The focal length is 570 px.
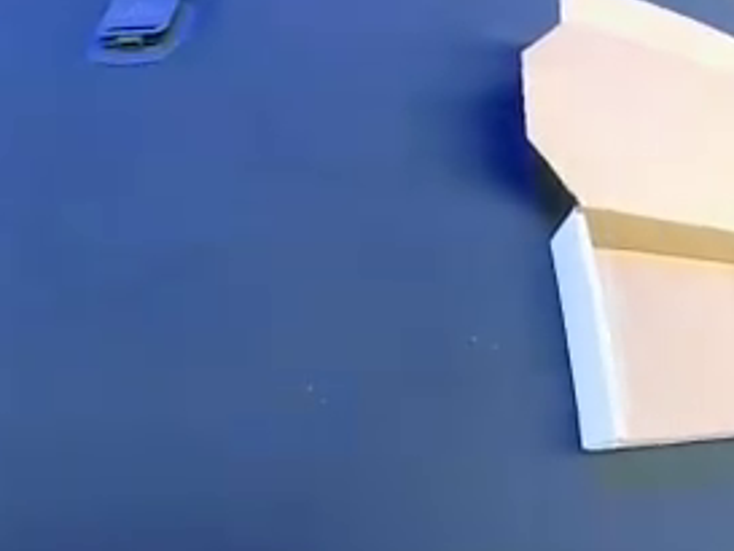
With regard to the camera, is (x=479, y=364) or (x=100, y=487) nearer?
(x=100, y=487)

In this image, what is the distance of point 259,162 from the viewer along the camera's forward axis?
0.36m

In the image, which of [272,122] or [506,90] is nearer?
[272,122]

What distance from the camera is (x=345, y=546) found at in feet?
0.89

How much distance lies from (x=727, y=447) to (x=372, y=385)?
0.25 meters

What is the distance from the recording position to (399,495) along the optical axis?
0.29 m

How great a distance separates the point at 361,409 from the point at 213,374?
0.276ft

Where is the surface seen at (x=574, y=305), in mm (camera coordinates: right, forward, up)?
(126, 332, -15)

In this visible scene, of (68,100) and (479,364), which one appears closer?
(479,364)

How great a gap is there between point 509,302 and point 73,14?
0.42m

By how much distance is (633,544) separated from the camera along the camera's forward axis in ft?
0.95

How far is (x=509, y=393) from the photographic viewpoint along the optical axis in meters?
0.32

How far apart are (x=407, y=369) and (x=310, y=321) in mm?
61

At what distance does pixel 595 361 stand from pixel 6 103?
45.3 cm

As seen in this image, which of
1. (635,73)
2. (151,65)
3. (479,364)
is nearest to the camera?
(479,364)

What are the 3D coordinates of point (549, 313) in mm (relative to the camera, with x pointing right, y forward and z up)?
(114, 343, -21)

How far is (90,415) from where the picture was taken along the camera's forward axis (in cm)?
28.3

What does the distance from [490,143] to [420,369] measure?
0.575 feet

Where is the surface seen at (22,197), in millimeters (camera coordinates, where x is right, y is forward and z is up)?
(-230, 332, 64)

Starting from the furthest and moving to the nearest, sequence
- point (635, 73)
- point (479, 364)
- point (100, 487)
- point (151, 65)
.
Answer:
point (151, 65), point (635, 73), point (479, 364), point (100, 487)

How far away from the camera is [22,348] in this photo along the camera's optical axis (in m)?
0.29

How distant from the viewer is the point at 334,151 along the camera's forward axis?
370 millimetres

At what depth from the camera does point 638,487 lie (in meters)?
0.30
